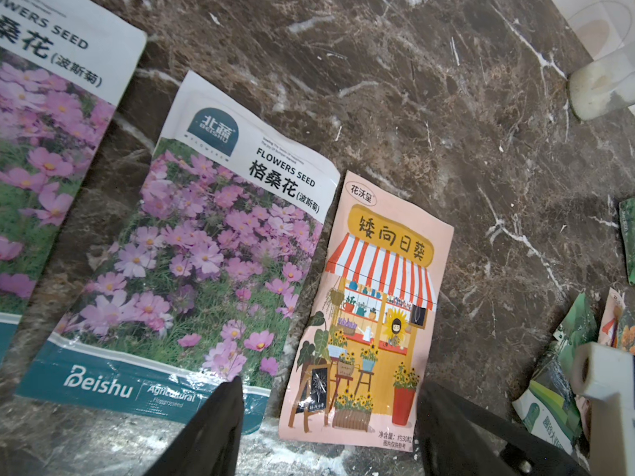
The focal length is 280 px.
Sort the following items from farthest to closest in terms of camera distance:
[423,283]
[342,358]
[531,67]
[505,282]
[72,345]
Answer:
1. [531,67]
2. [505,282]
3. [423,283]
4. [342,358]
5. [72,345]

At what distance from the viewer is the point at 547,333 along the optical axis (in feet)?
1.009

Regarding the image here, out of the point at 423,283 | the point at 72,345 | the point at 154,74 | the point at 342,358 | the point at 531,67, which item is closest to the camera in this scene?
the point at 72,345

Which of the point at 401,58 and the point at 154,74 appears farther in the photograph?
the point at 401,58

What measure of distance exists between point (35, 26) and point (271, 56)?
0.118m

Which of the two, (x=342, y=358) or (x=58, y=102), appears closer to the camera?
(x=58, y=102)

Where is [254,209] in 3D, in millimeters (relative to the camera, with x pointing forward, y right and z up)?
(173, -38, 16)

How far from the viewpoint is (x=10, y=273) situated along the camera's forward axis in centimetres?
12.9

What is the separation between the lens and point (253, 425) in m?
0.166

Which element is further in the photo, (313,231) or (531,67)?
(531,67)

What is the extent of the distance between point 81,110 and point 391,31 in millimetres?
230

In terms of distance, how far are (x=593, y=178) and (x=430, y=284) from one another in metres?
0.336

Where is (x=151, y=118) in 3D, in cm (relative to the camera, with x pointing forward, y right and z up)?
(16.3, -9.3, 6.3)

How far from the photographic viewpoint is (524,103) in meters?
0.318

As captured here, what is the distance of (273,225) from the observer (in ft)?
0.579

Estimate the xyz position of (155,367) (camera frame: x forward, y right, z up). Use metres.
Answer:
(0.149, -0.083, -0.062)

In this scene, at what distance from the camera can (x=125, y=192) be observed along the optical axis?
15.6cm

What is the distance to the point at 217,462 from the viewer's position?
8.2cm

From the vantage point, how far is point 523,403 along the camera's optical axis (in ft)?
0.891

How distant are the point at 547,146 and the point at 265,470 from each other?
0.418 m

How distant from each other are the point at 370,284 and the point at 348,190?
67 millimetres

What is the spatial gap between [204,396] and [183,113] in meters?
0.147

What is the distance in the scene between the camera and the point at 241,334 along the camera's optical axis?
0.544ft
